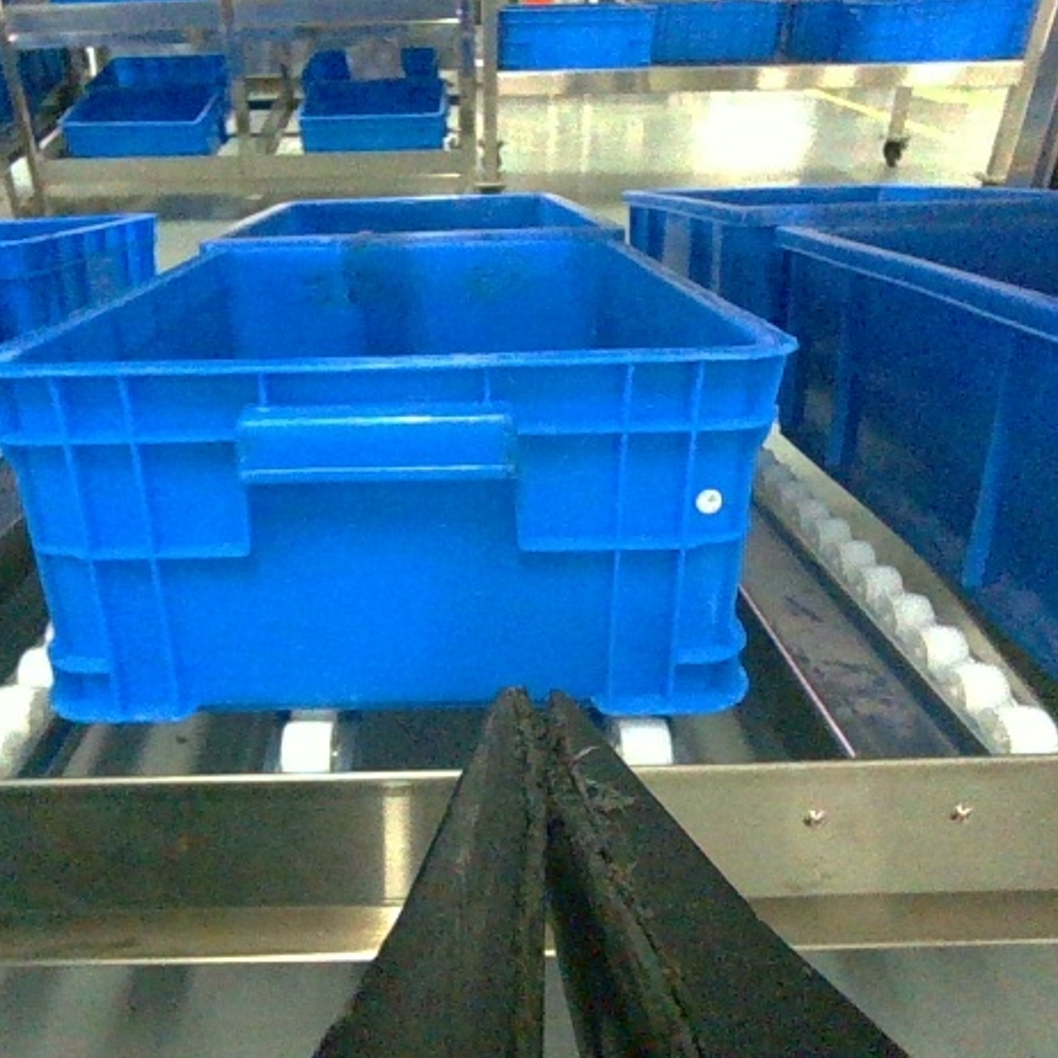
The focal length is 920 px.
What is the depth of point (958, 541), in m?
0.51
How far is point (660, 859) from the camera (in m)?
0.07
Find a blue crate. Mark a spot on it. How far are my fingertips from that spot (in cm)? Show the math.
Where the fingertips would meet: at (519, 728), depth ~ 10.1 cm
Blue crate: at (383, 498), depth ~ 36.0 cm
Ahead = object depth - fingertip depth = 36.0 - 10.1 = 25.9 cm
Right of the fingertips ~ -3.0 cm
Down from the fingertips ~ -3.2 cm
Distance = sqrt(ahead**2 + right**2 + down**2) = sqrt(25.9**2 + (-3.0)**2 + (-3.2)**2) = 26.3 cm
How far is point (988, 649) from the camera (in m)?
0.49
